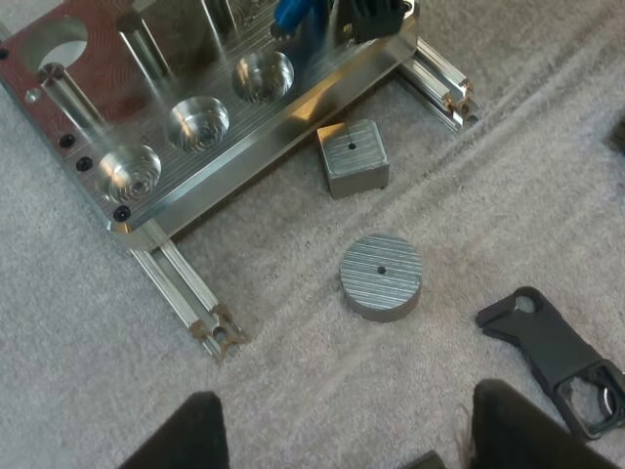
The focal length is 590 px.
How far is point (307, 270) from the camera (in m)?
0.39
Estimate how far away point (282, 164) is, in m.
0.42
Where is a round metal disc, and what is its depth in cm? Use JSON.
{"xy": [381, 268], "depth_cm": 35.8}
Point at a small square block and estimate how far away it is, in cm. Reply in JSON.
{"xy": [353, 149], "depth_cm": 39.0}
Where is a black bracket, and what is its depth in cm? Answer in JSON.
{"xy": [523, 319], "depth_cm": 35.3}
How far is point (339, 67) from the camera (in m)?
0.38
